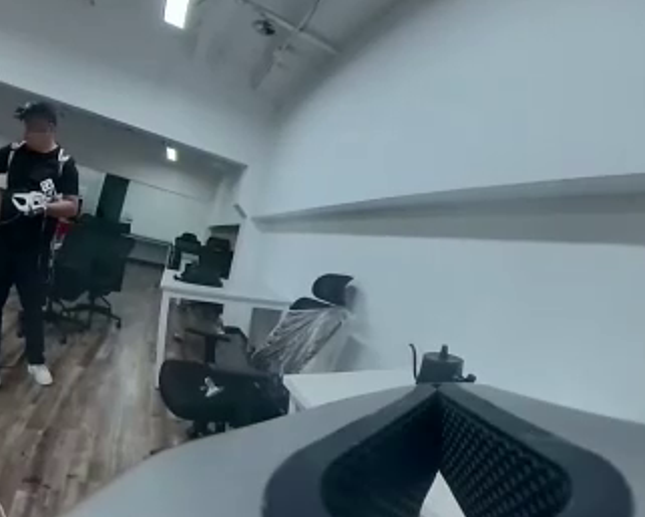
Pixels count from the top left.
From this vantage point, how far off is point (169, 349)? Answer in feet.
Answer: 10.4 feet
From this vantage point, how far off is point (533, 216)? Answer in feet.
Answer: 2.9 feet
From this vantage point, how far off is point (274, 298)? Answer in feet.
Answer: 8.6 feet
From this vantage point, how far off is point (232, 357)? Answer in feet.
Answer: 11.1 feet
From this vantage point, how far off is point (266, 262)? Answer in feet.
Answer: 11.6 feet
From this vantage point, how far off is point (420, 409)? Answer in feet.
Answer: 0.3 feet
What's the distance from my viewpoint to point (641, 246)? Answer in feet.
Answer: 1.8 feet
